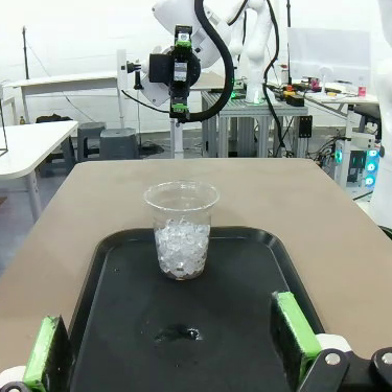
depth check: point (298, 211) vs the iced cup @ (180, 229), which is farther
point (298, 211)
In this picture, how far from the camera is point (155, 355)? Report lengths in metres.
0.355
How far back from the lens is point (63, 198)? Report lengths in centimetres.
71.2
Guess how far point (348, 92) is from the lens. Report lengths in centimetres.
250.2
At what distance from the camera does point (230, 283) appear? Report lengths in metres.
0.470
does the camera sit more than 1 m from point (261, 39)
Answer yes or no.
yes
